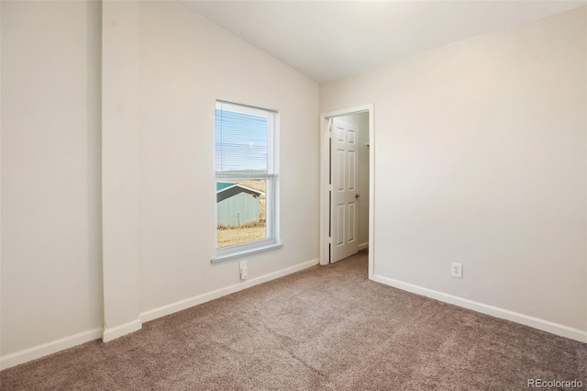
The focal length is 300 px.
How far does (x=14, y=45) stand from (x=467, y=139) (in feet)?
10.9

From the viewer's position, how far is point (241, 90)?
118 inches

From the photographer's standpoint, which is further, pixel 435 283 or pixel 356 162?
pixel 356 162

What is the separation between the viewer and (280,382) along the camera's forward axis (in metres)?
1.69

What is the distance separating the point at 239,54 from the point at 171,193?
155 cm

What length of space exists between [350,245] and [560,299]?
2.46 metres

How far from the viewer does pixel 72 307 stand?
2.06 meters

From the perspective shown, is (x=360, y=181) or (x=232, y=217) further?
(x=360, y=181)

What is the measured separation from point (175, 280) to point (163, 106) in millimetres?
1478

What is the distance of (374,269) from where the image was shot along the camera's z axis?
3336 mm

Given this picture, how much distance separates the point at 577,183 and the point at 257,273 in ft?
9.21

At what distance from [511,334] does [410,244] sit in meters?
1.08

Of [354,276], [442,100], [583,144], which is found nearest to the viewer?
[583,144]

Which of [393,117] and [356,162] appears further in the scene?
[356,162]

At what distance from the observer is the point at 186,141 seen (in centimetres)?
262

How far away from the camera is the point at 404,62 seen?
3.00 m

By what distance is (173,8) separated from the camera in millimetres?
2500

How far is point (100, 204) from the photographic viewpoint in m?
2.14

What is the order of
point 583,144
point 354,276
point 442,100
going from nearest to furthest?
1. point 583,144
2. point 442,100
3. point 354,276

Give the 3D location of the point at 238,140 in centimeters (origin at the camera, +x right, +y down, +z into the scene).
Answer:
(-57, -57, 308)

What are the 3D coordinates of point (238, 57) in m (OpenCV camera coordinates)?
(-0.56, -1.38, 2.97)

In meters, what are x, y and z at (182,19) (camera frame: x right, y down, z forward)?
(-0.96, -1.51, 2.56)

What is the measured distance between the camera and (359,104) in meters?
3.40
